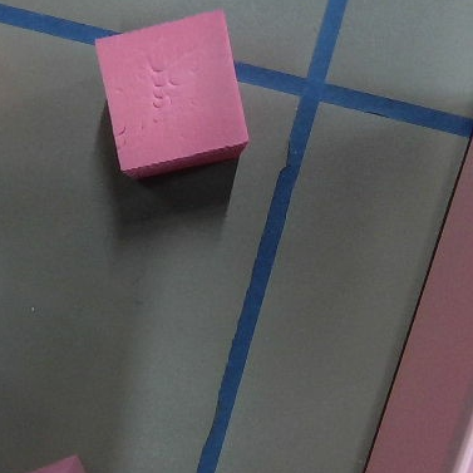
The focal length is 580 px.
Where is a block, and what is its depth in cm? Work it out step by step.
Position in the image: (176, 114)
Edge pixels: (109, 108), (236, 82)
Size in the image = √((236 − 109)² + (108 − 82)²) = 130 px
Physical size ≈ 5.8 cm
Distance = focal length × physical size / size in the image = 580 × 5.8 / 130 = 25.9 cm
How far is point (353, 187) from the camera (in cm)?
31.4
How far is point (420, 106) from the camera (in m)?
0.309
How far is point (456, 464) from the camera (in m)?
0.221
